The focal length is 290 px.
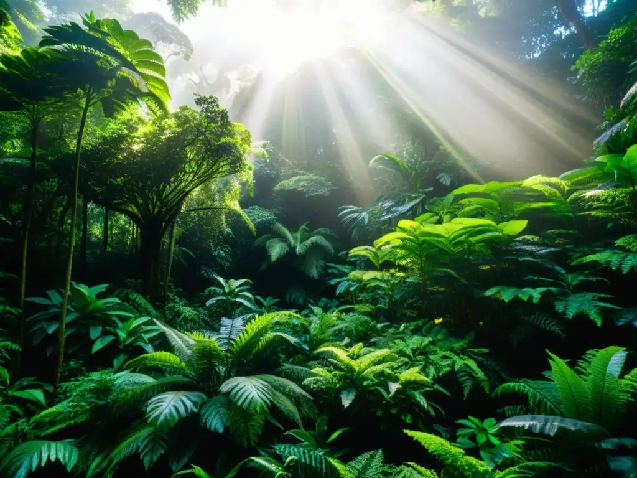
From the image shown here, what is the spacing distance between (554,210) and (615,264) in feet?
3.77

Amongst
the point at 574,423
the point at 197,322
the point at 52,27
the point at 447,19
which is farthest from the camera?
the point at 447,19

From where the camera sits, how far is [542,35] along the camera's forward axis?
34.2ft

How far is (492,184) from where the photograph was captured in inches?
139

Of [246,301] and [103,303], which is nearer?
[103,303]

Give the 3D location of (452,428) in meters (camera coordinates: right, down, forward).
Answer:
(0.97, 1.37, 2.07)

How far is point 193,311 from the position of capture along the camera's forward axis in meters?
4.54

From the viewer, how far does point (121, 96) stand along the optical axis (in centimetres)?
294

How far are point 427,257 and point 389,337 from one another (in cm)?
98

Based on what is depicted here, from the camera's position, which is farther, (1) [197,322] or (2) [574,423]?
(1) [197,322]

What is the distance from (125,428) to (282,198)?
24.1 feet

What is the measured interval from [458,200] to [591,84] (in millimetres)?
3791

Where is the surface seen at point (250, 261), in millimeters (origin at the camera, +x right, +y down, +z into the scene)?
(-1802, 601, 7555)

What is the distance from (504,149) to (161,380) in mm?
11116

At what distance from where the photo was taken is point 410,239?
3029 mm

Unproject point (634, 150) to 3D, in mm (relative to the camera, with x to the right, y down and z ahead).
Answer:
(2897, -808, 2621)

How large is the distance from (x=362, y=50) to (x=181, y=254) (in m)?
8.92

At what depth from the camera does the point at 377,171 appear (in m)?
8.30

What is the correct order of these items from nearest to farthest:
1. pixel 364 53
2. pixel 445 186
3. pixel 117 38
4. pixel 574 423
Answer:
pixel 574 423 → pixel 117 38 → pixel 445 186 → pixel 364 53

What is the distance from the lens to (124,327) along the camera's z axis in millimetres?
3193

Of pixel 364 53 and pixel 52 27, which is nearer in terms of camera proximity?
pixel 52 27

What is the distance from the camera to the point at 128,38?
9.58ft

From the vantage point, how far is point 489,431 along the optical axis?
1.72 metres
